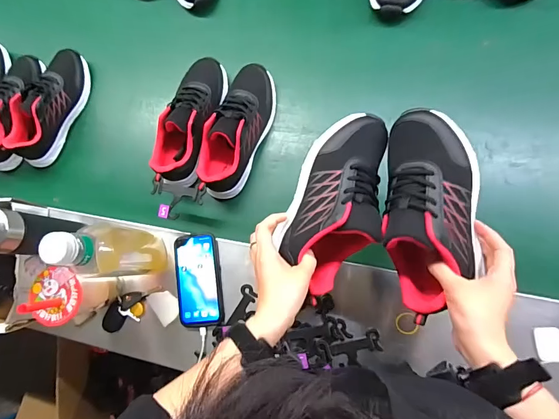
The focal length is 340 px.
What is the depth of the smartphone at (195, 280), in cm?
61.6
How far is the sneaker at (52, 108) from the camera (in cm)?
71.5
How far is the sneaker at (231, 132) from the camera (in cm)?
63.5
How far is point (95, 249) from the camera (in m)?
0.50
